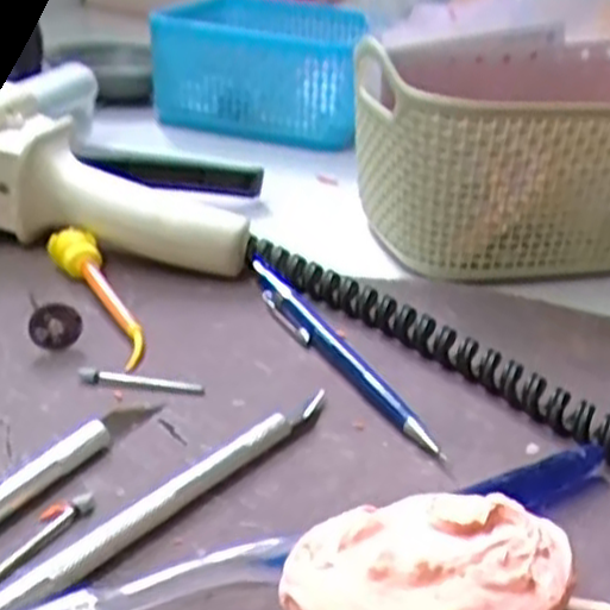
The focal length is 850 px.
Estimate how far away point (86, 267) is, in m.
0.321
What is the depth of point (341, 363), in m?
0.311
